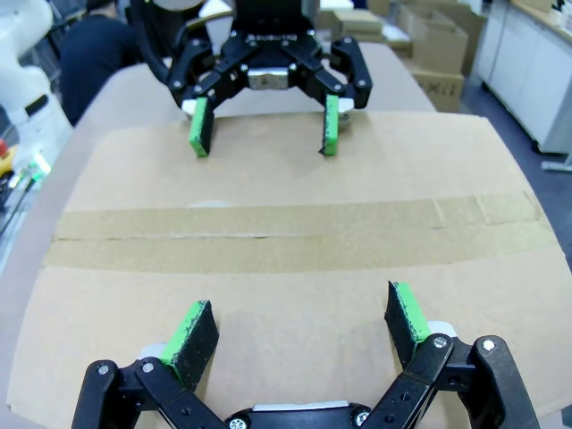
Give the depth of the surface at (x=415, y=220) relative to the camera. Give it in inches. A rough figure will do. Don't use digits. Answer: seven inches
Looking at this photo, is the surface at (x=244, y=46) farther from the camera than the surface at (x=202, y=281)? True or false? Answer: true
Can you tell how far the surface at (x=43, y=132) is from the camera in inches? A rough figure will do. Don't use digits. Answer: nineteen inches
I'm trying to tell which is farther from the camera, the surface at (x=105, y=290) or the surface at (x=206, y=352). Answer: the surface at (x=105, y=290)
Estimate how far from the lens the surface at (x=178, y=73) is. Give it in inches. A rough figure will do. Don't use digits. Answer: nine inches
